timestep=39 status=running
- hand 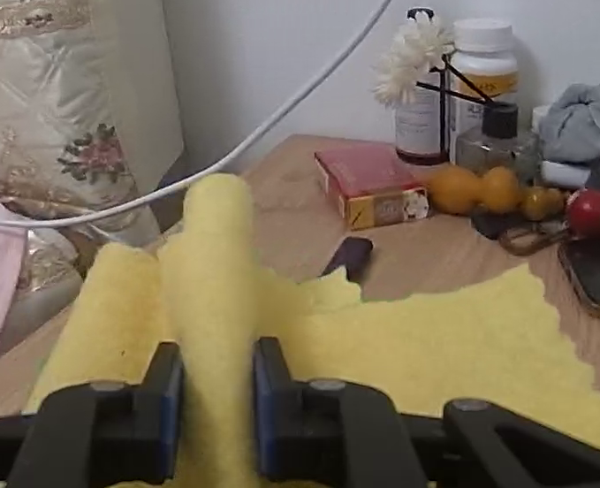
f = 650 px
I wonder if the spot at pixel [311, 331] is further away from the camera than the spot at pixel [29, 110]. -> No.
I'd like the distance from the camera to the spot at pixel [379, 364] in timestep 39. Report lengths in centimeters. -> Approx. 15.9 centimeters.
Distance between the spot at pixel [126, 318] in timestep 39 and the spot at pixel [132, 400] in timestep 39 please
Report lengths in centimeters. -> Approx. 4.7 centimeters.
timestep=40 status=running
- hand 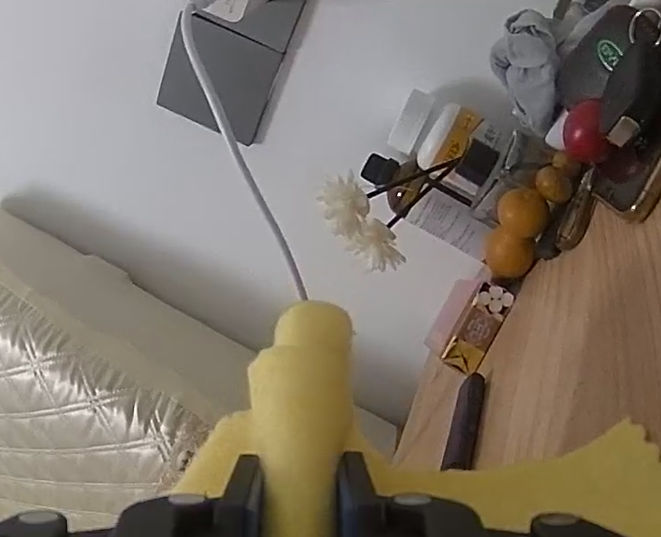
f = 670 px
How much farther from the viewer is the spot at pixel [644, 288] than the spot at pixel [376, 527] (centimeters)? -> Approx. 11.9 centimeters.
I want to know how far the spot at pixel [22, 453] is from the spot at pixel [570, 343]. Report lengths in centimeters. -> Approx. 59.7 centimeters.
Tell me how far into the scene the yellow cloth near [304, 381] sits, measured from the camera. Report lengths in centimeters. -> Approx. 14.6 centimeters.
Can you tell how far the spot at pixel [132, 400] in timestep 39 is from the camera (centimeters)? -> Approx. 9.7 centimeters.
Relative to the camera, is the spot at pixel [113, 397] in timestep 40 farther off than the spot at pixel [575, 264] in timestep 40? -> Yes.
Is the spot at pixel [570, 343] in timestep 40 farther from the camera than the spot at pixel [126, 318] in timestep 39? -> Yes.
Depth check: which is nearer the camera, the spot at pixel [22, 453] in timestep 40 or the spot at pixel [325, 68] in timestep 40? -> The spot at pixel [325, 68] in timestep 40.
